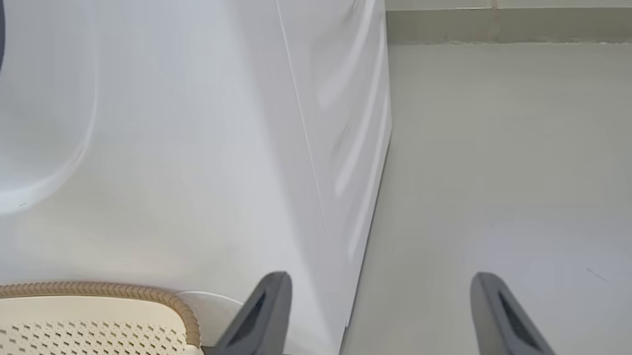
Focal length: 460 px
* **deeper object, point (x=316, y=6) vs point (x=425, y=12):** point (x=425, y=12)
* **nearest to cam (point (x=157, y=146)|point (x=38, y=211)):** point (x=157, y=146)
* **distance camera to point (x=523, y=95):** 74.4 cm
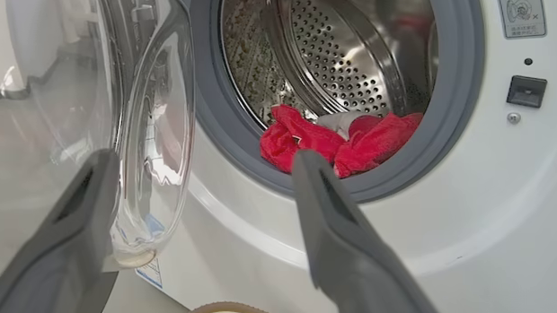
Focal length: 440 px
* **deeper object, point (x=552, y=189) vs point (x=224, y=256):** point (x=224, y=256)
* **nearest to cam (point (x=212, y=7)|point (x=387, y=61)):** point (x=212, y=7)
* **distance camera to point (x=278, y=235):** 56.2 cm
